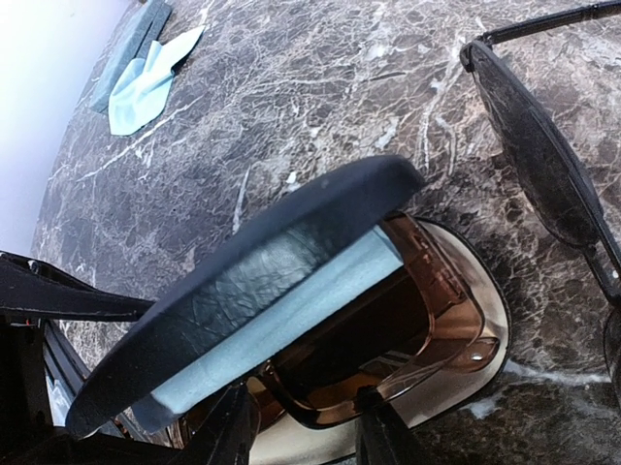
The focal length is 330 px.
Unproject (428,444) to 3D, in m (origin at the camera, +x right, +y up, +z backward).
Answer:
(0.043, -0.071, -0.092)

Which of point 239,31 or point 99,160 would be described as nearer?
point 239,31

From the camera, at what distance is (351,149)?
0.454 ft

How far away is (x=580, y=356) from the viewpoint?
0.235 ft

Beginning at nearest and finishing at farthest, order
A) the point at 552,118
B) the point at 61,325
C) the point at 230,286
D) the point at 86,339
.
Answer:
the point at 230,286
the point at 552,118
the point at 86,339
the point at 61,325

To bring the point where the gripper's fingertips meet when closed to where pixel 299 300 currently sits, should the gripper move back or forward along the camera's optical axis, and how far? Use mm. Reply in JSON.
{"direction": "back", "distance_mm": 27}

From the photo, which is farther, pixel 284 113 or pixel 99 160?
pixel 99 160

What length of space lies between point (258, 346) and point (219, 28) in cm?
27.5

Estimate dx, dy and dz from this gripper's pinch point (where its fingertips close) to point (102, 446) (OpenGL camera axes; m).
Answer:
(-0.078, -0.031, -0.002)

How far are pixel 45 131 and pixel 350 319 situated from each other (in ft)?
2.484

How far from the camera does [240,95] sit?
19.6 cm

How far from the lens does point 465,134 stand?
11.1 centimetres

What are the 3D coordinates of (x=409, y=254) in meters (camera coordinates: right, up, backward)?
(0.028, -0.005, -0.083)

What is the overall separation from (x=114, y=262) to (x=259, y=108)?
0.566ft

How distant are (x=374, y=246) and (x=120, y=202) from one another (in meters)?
0.265

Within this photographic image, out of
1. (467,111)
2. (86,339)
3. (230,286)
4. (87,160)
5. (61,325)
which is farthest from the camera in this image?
(87,160)

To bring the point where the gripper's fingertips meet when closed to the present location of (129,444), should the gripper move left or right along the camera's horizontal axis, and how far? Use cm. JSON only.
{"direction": "left", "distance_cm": 6.5}

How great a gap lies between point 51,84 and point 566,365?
0.858 m

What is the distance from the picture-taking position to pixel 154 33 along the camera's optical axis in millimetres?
333

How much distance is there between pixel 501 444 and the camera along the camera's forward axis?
78mm

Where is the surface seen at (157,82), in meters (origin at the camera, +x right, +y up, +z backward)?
(-0.135, 0.141, -0.270)

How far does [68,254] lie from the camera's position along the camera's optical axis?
0.333 metres

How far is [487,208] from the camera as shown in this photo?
0.101 meters

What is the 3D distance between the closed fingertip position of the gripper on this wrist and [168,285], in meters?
0.129

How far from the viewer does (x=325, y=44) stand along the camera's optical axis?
165 mm

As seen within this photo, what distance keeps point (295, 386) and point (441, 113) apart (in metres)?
0.112

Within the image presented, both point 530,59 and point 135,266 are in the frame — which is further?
point 135,266
